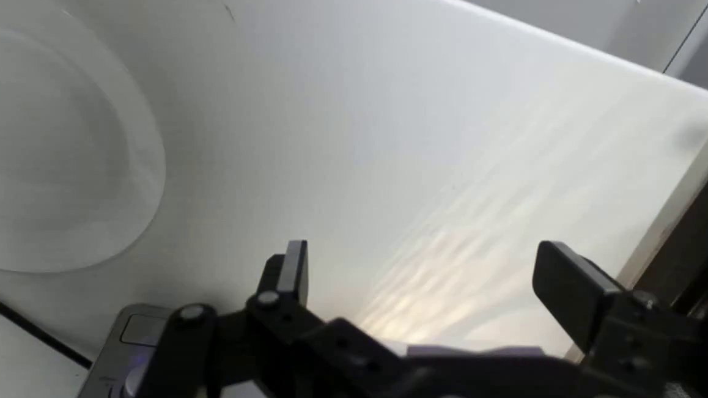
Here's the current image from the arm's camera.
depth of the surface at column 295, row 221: 12 inches.
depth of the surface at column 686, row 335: 4 inches.
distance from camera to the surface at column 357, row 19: 10 inches.
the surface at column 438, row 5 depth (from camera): 10 inches.
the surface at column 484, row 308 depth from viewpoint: 15 inches.
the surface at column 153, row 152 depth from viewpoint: 10 inches.
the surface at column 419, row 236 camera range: 13 inches.
